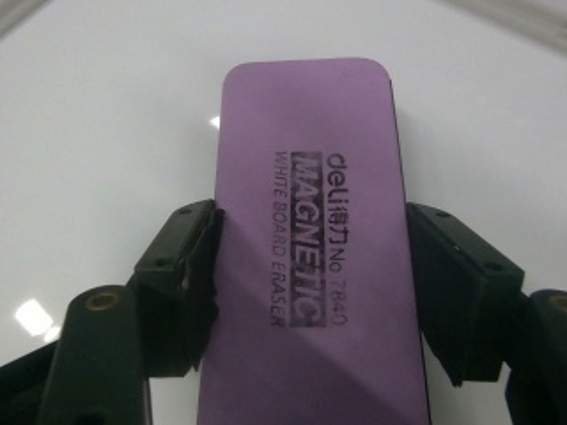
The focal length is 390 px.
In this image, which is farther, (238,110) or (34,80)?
(34,80)

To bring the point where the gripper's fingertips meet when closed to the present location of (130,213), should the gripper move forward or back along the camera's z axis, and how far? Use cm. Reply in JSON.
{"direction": "forward", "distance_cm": 2.1}

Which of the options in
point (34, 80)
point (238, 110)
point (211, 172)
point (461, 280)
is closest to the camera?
point (461, 280)

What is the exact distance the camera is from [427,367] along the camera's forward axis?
102 mm

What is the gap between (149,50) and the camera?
6.29 inches

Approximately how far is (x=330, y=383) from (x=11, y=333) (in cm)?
10.7

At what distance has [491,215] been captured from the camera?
4.99 inches

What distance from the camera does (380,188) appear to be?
3.53 inches

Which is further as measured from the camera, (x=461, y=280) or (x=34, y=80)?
(x=34, y=80)

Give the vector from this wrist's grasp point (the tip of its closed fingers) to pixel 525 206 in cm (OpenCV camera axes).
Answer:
(7.4, -0.8, 1.5)

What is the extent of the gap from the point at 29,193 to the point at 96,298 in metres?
0.10

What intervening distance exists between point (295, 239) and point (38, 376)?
0.05 metres

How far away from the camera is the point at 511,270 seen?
66 millimetres

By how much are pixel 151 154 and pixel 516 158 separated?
0.423ft

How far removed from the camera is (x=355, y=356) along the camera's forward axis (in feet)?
0.26

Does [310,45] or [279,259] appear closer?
[279,259]

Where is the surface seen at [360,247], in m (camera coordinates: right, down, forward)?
(0.017, 0.008, 0.085)

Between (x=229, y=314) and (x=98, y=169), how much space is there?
3.55 inches

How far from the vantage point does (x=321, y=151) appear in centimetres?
9.3

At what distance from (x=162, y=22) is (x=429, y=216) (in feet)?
0.47

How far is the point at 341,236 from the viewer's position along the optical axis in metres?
0.09

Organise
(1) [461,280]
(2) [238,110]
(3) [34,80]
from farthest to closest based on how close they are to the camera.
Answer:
(3) [34,80] > (2) [238,110] > (1) [461,280]

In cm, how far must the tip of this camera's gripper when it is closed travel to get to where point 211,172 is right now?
4.5

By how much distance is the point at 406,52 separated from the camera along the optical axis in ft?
0.50

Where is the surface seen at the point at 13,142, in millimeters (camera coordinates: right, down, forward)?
(-107, -28, 147)

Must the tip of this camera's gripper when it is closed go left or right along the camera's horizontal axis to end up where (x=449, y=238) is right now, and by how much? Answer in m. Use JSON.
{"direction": "right", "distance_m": 0.027}

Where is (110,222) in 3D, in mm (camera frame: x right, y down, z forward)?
(-61, 3, 133)
